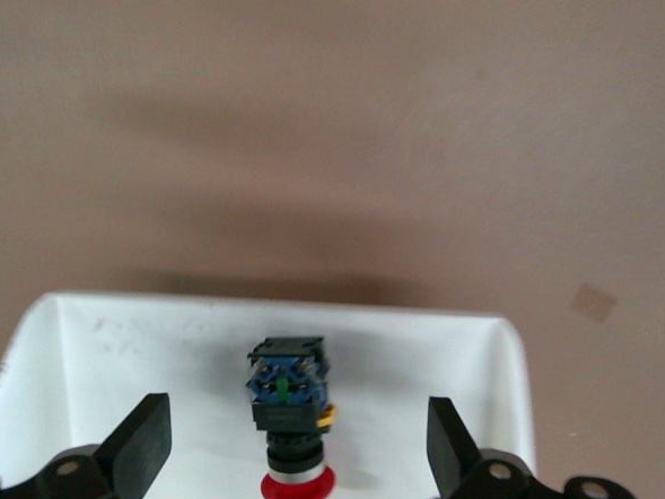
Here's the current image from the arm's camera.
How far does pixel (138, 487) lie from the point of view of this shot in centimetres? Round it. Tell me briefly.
About 13 centimetres from the camera.
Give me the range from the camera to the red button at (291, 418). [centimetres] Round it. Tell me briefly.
22 centimetres from the camera.
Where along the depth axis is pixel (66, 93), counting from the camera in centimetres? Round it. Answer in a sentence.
The depth is 38 centimetres.
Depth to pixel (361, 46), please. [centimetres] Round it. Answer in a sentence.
Pixel (361, 46) sits about 34 centimetres away.
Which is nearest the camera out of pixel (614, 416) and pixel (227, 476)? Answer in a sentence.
It's pixel (227, 476).
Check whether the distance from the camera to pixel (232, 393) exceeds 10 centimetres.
yes
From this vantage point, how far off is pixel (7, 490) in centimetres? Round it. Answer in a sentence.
That's 11 centimetres.
